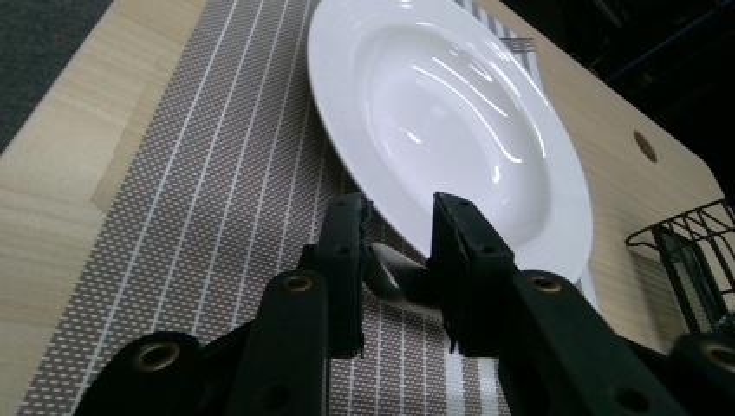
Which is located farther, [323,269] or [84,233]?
[84,233]

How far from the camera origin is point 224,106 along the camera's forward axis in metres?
0.174

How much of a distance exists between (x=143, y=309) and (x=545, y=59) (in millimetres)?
457

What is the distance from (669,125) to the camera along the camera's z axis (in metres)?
1.411

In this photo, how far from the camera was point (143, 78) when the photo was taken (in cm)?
15.8

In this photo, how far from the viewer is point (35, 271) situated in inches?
4.49

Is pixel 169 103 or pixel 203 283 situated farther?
pixel 169 103

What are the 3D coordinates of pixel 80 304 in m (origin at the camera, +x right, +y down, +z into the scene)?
(-0.090, 0.030, 0.117)

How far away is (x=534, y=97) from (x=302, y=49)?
175mm

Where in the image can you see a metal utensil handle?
[394,276]

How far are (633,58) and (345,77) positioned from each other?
2456 mm

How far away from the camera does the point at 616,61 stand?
2100 mm

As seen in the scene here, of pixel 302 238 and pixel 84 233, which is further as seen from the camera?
pixel 302 238

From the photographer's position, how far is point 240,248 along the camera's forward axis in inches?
5.94

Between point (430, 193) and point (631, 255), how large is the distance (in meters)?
0.239

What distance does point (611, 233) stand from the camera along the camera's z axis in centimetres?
33.3

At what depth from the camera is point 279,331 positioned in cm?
5.9

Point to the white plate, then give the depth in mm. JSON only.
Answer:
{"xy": [451, 113], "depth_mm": 263}

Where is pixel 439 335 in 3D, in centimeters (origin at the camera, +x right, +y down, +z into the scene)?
(3.5, 6.3, 18.6)
